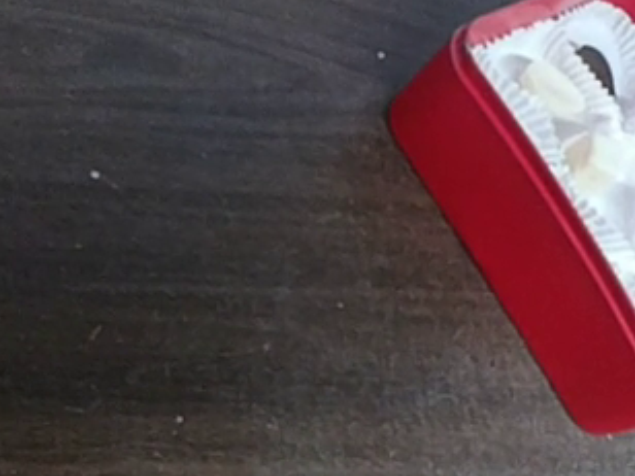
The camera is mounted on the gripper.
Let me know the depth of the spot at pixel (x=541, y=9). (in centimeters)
30.3

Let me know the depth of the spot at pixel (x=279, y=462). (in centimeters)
22.8

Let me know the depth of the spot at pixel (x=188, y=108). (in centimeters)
26.3

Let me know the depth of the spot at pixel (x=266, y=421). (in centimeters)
23.2

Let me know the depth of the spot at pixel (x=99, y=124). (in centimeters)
24.6

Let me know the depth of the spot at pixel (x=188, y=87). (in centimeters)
26.6

